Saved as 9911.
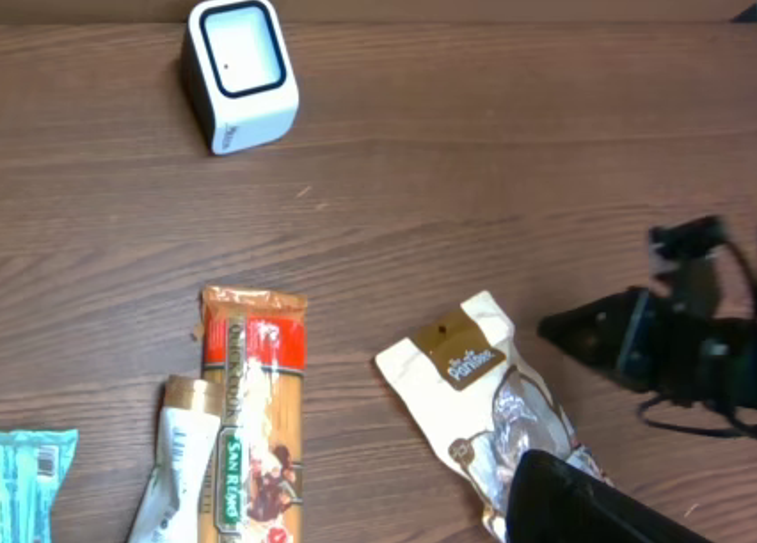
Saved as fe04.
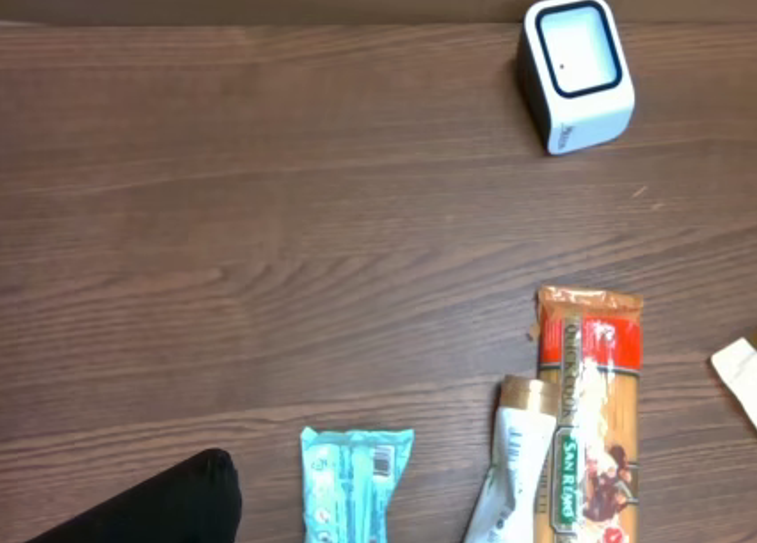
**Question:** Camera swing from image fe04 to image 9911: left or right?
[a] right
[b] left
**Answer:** a

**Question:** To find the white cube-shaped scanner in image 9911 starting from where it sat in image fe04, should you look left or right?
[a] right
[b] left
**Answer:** b

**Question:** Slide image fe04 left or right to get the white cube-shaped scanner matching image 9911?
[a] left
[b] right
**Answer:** a

